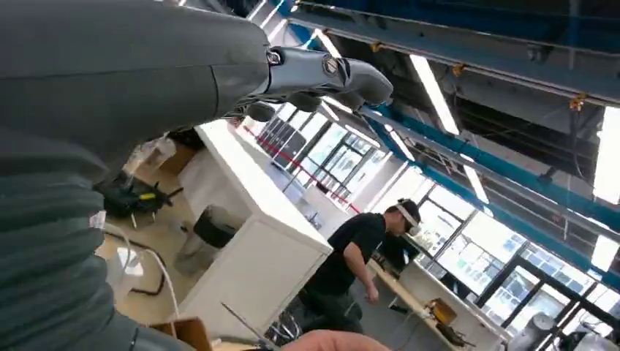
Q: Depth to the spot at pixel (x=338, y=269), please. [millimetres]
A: 1749 millimetres
